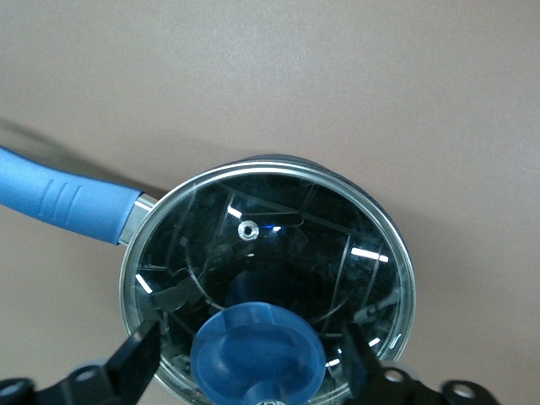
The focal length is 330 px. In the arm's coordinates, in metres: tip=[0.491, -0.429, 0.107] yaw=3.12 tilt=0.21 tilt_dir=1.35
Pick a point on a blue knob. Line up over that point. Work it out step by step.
Blue knob: pixel (256, 350)
Spot straight below the gripper: (252, 329)
Error right in the picture ≈ 0.004 m
Error up in the picture ≈ 0.002 m
Picture right, in the arm's axes = (cos(yaw), sin(yaw)) = (cos(3.12), sin(3.12)) = (-1.000, 0.022)
Picture up, in the arm's axes = (-sin(yaw), cos(yaw)) = (-0.022, -1.000)
Move = error right * picture right + error up * picture up = 0.004 * (-1.000, 0.022) + 0.002 * (-0.022, -1.000) = (-0.004, -0.002) m
Target = tip + move = (0.491, -0.429) + (-0.004, -0.002) = (0.487, -0.431) m
Length of the move = sqrt((-0.004)^2 + (-0.002)^2) = 0.004 m
Lined up already (within 0.02 m)? 0.004 < 0.02, so yes
